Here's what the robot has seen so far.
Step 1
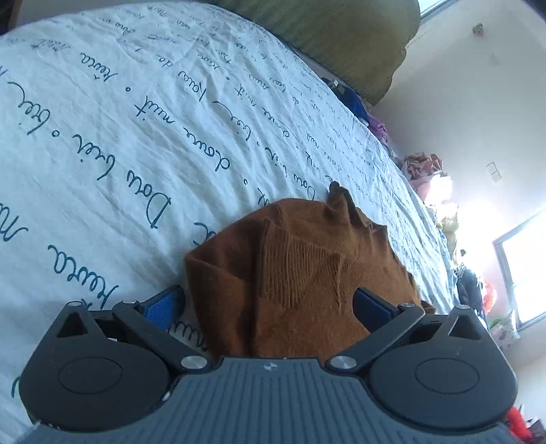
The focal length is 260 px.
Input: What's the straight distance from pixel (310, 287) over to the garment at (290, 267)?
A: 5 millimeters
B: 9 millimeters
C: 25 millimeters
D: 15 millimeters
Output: C
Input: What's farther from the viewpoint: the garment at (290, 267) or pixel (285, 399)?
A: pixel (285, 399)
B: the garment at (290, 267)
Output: B
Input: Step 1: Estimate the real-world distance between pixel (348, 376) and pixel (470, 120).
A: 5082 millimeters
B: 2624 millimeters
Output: B
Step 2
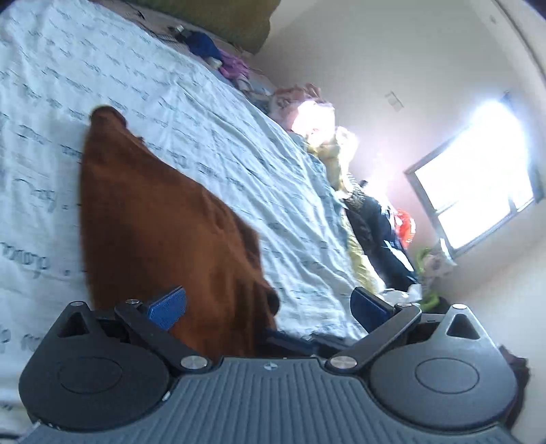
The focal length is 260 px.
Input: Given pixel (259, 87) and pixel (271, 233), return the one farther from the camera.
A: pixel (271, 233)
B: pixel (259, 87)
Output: B
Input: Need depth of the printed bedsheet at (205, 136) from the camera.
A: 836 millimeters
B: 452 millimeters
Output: B
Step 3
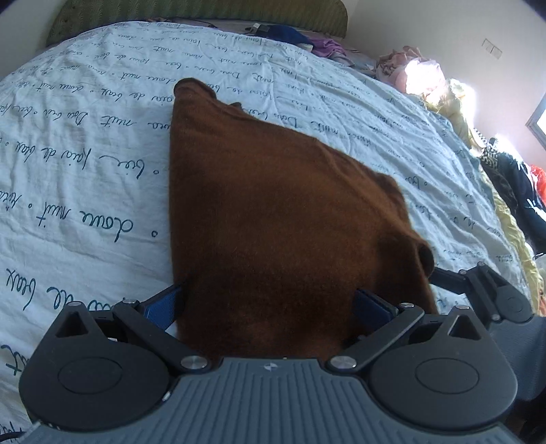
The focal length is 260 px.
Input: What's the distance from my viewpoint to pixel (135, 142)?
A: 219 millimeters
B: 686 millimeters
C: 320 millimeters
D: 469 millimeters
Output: A
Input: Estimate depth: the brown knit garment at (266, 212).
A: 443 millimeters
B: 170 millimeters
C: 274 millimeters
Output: B
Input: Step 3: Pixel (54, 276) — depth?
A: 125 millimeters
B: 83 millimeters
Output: A
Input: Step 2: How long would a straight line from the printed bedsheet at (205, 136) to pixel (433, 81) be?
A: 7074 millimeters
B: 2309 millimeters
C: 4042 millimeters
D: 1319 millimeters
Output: B
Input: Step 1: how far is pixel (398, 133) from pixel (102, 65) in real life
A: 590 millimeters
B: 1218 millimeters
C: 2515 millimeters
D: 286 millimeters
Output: C
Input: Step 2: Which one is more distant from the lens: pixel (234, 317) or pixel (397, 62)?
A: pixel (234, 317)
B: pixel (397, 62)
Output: B
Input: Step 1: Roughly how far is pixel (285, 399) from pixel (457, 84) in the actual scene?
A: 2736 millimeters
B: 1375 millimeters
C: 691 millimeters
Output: A
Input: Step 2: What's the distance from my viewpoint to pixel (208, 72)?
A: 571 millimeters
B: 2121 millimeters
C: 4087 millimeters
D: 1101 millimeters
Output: A
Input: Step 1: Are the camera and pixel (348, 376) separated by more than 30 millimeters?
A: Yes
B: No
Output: A
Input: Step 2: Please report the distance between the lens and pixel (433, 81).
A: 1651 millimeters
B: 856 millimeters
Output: A
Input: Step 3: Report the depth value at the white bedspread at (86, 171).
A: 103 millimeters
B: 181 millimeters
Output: B
